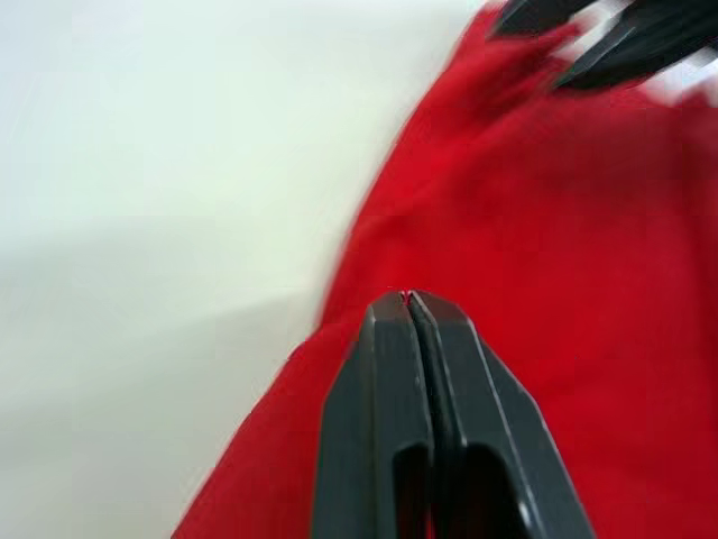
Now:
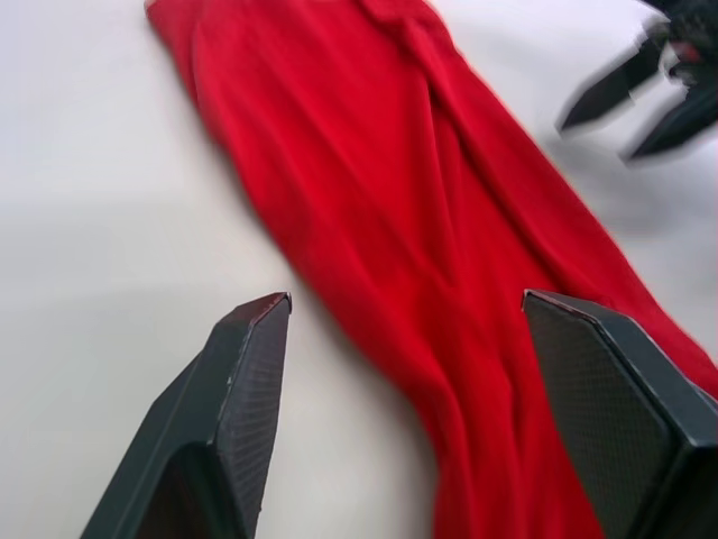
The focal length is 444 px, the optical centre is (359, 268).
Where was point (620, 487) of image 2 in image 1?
on the gripper
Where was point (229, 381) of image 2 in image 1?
on the gripper
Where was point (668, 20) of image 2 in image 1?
out of view
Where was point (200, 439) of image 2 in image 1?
on the gripper
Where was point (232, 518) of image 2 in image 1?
on the gripper
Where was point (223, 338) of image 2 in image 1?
on the gripper
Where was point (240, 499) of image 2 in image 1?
on the gripper
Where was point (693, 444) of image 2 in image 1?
on the gripper
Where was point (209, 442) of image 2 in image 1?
on the gripper
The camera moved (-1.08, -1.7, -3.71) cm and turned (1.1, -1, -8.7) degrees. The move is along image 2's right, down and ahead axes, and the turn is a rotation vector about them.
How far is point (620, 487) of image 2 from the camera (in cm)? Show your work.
Same point in image 1: it moves with the camera, so can't triangulate
Estimated depth ≈ 6.4 cm
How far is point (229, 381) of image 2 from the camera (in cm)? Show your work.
Same point in image 1: it moves with the camera, so can't triangulate
Estimated depth ≈ 6.4 cm
